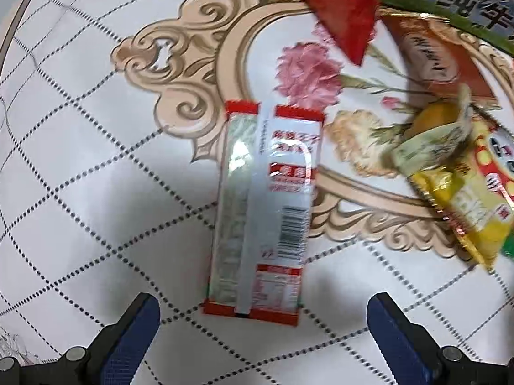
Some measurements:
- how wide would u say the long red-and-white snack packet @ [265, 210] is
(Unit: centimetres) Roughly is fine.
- Somewhere near 5 centimetres.
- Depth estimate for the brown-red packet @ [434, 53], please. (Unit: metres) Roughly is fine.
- 0.14 metres or so.
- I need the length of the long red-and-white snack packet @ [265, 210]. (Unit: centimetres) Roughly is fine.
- That's around 13 centimetres.
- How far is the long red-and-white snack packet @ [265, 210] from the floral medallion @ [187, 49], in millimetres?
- roughly 116 millimetres
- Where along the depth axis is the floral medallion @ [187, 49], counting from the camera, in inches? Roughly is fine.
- 6 inches.
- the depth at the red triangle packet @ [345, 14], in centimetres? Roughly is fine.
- It's about 14 centimetres away.
